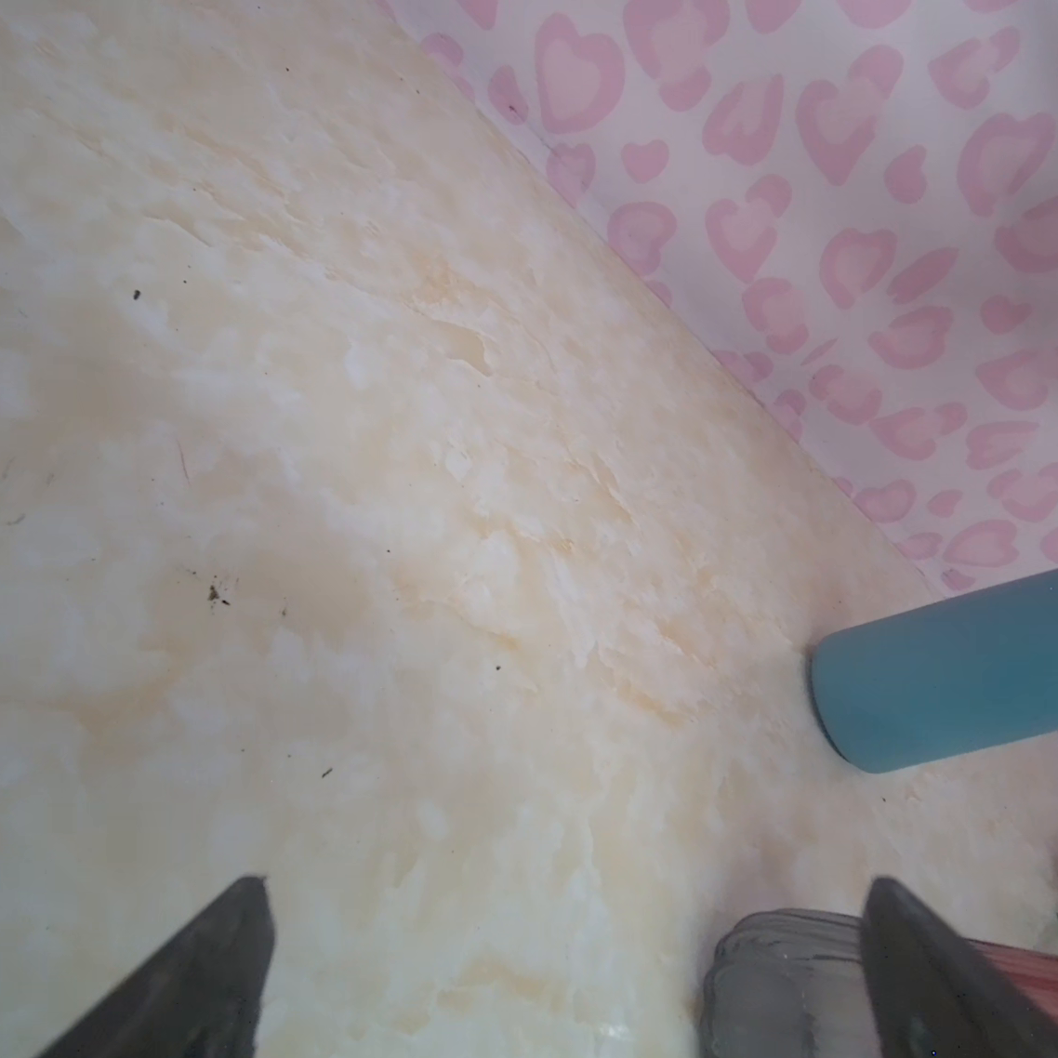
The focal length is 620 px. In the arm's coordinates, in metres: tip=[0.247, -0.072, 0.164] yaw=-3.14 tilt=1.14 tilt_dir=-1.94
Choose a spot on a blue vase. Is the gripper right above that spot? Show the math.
Blue vase: at (1012, 657)
Spot straight below the gripper: (244, 946)
Offset right in the picture ≈ 0.356 m
Offset up in the picture ≈ 0.135 m
Picture right, in the arm's axes = (cos(yaw), sin(yaw)) = (cos(-3.14), sin(-3.14)) = (-1.000, -0.002)
Picture up, in the arm's axes = (-sin(yaw), cos(yaw)) = (0.002, -1.000)
Move = offset right × picture right + offset up × picture up = 0.356 × (-1.000, -0.002) + 0.135 × (0.002, -1.000) = (-0.356, -0.136) m
Goal = tip + move = (0.247, -0.072) + (-0.356, -0.136) = (-0.109, -0.208) m
Distance to move = √((-0.356)² + (-0.136)²) = 0.381 m
Lined up (within 0.02 m)? 0.381 ≥ 0.02, so no
